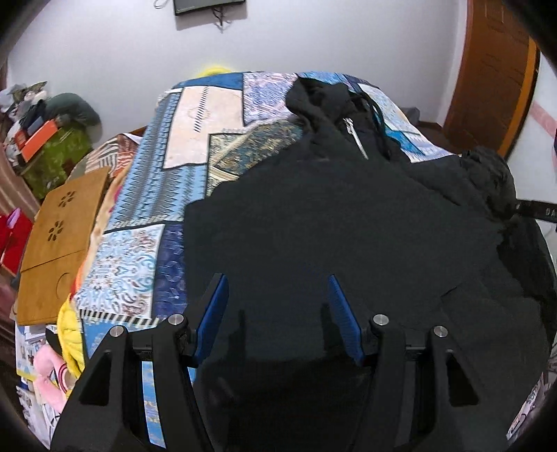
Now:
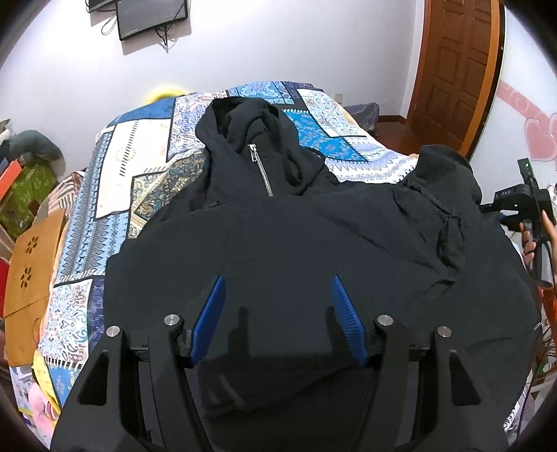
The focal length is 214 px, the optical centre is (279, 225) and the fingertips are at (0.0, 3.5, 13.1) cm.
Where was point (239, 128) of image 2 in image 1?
[334, 104]
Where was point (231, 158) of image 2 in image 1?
[329, 127]
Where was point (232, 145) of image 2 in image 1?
[328, 117]
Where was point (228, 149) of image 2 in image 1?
[325, 120]
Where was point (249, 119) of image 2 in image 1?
[346, 97]
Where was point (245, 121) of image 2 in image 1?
[342, 98]
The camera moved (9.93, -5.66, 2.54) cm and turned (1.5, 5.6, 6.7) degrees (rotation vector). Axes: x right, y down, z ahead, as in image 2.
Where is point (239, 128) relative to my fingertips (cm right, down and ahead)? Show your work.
Same point in image 1: (334, 104)
Lens distortion: too large to triangulate
Estimated depth ≈ 29.9 cm
Right of the camera ≈ -6.1 cm
Down from the camera ≈ -14.7 cm
From the fingertips = (right, down, depth) − fingertips = (-6.1, -14.7, 29.9) − (0.0, 3.5, 13.1) = (-6.1, -18.2, 16.8) cm
Between the fingers? no
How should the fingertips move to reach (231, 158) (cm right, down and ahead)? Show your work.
Same point in image 1: (329, 127)
Lens distortion: too large to triangulate
Estimated depth ≈ 27.8 cm
Right of the camera ≈ -6.6 cm
Down from the camera ≈ -9.2 cm
From the fingertips = (right, down, depth) − fingertips = (-6.6, -9.2, 27.8) − (0.0, 3.5, 13.1) = (-6.6, -12.7, 14.7) cm
Between the fingers? no
